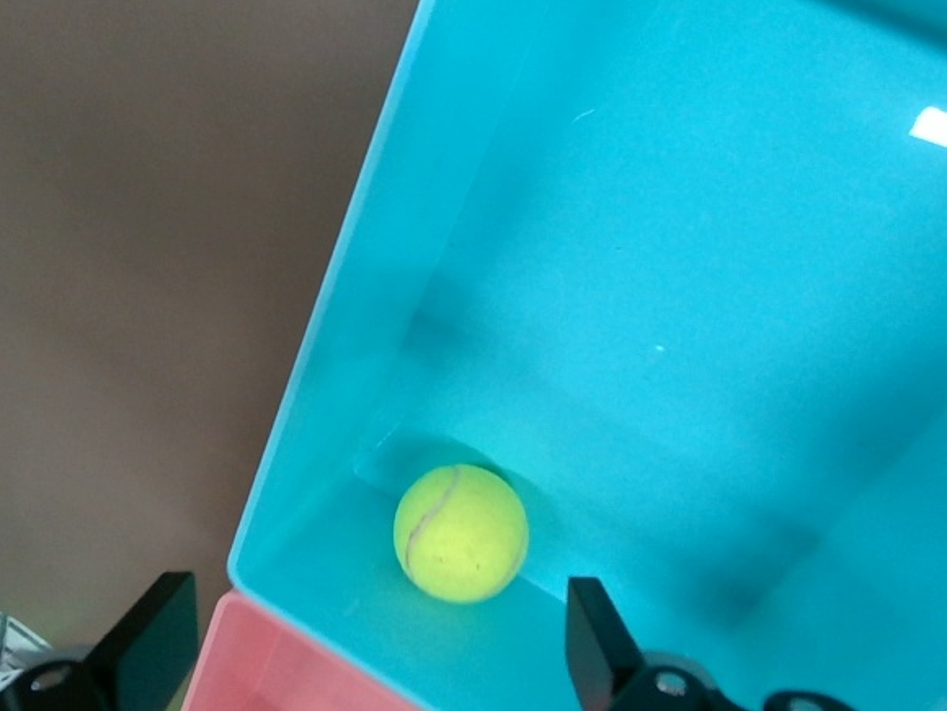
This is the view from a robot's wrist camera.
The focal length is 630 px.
Which way should you move, and how far in each direction, so you point directly at the blue bin at (684, 210)?
(1) 11.3 centimetres to the right and 10.9 centimetres down
(2) 11.3 centimetres to the left and 10.9 centimetres down
(3) 11.3 centimetres to the left and 10.9 centimetres up
(4) 11.3 centimetres to the right and 10.9 centimetres up
4
Guess how far the blue bin at (684, 210) is from the lens.
(1) 12.7 centimetres
(2) 24.9 centimetres
(3) 6.5 centimetres
(4) 3.3 centimetres
2
